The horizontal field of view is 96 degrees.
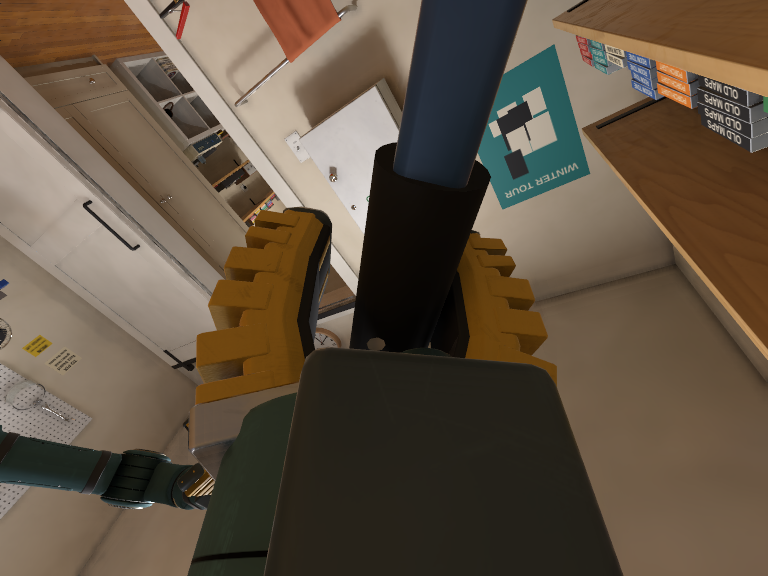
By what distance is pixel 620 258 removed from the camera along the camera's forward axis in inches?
59.56

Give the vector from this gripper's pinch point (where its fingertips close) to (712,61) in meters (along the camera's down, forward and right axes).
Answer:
(-0.196, 0.179, 0.297)

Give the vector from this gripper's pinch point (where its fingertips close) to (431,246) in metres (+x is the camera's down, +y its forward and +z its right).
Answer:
(-0.003, -0.044, 0.014)

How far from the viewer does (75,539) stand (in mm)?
2129

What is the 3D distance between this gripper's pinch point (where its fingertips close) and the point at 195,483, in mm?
457

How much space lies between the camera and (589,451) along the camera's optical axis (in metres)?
1.129

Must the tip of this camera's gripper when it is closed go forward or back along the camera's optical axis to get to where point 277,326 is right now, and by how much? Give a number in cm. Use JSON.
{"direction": "back", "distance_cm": 4.4}

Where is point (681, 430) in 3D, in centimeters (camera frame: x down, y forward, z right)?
(43.1, 104.1, 90.0)

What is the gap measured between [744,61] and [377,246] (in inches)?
14.93

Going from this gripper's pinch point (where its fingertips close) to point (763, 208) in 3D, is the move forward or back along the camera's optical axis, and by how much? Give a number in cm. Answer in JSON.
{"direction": "forward", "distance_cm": 40.6}

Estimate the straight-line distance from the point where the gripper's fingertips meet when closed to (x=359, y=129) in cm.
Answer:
125.2

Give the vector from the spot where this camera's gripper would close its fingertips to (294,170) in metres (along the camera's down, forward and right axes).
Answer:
(-0.525, 1.429, -0.404)

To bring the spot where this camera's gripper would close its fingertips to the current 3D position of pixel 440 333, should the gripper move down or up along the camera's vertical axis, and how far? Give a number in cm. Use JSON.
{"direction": "down", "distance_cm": 2.3}

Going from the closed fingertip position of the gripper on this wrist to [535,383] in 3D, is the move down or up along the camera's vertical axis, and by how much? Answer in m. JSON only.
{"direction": "down", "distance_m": 0.019}

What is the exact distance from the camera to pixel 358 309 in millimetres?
113

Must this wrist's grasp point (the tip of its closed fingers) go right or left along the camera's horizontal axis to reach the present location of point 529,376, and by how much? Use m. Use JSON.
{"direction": "right", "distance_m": 0.019}

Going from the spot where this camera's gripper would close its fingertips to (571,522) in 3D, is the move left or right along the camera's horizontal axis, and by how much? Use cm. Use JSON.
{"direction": "right", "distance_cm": 1.9}

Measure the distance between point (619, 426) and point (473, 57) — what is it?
1.408m

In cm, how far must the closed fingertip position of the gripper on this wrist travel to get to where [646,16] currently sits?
66.0

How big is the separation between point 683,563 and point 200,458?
1269mm
